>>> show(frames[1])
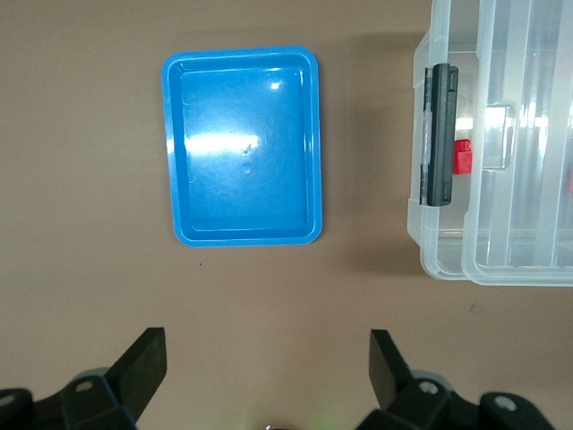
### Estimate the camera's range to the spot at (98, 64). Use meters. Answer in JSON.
{"estimate_m": 0.602}

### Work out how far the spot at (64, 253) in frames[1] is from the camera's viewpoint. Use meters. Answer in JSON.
{"estimate_m": 0.657}

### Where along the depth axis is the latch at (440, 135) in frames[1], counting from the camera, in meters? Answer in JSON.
{"estimate_m": 0.438}

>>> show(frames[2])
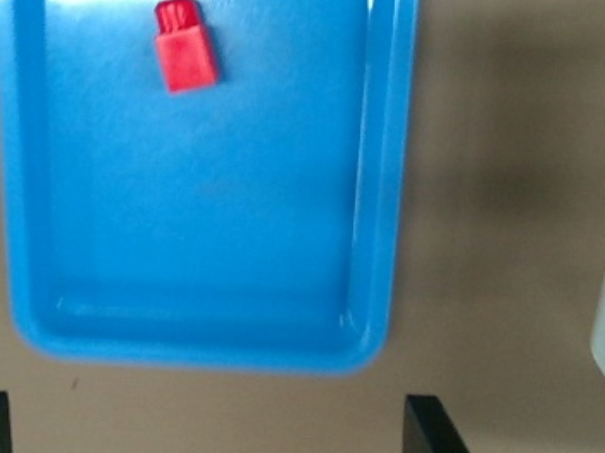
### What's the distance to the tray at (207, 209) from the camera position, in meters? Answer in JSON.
{"estimate_m": 0.469}

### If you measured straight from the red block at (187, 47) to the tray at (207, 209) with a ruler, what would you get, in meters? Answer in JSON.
{"estimate_m": 0.118}

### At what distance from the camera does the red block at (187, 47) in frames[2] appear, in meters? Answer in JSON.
{"estimate_m": 0.406}

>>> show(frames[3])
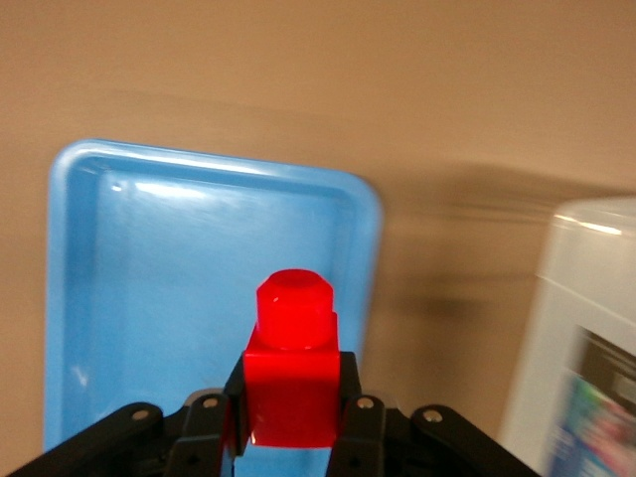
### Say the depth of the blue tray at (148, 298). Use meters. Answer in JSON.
{"estimate_m": 0.342}

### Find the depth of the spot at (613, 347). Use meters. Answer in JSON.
{"estimate_m": 0.245}

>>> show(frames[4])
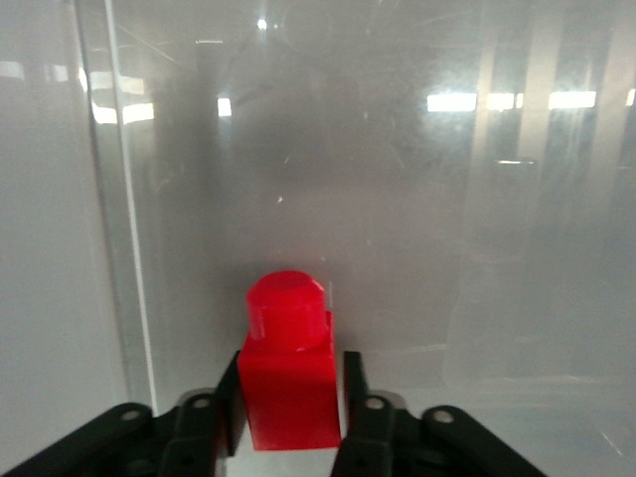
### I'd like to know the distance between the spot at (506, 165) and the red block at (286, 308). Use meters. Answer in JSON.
{"estimate_m": 0.089}

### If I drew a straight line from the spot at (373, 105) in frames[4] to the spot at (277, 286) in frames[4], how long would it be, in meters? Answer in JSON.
{"estimate_m": 0.068}

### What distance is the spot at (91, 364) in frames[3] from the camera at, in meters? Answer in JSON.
{"estimate_m": 0.351}

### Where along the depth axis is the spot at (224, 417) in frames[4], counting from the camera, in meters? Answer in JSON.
{"estimate_m": 0.119}

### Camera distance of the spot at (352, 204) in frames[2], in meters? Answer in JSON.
{"estimate_m": 0.472}

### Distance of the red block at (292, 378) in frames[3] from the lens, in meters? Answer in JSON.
{"estimate_m": 0.120}

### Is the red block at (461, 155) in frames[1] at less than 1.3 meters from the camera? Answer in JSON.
{"estimate": true}

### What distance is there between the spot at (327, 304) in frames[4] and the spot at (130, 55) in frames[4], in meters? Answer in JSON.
{"estimate_m": 0.111}

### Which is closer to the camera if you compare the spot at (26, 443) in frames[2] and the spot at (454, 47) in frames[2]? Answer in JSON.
{"estimate": "spot at (454, 47) in frames[2]"}

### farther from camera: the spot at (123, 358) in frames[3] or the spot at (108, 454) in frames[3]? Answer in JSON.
{"estimate": "spot at (123, 358) in frames[3]"}

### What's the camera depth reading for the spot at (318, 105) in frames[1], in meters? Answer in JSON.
{"estimate_m": 0.582}

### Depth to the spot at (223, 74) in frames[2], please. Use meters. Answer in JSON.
{"estimate_m": 0.440}

